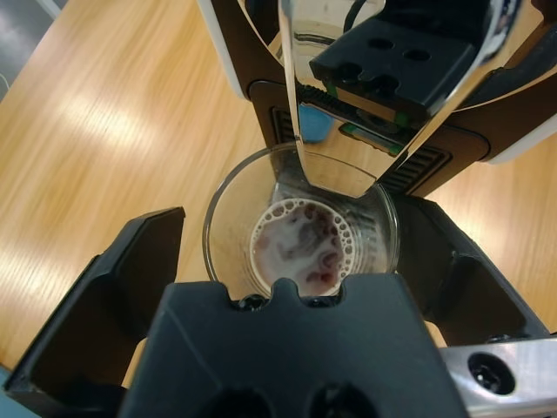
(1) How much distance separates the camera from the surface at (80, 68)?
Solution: I'd estimate 26.0 cm.
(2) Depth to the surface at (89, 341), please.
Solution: Looks like 6.8 cm.
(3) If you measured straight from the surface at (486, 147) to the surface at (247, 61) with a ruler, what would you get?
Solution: Roughly 7.8 cm in a straight line.
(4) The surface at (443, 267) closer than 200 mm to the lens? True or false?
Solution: true
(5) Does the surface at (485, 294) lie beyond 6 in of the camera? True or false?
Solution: false
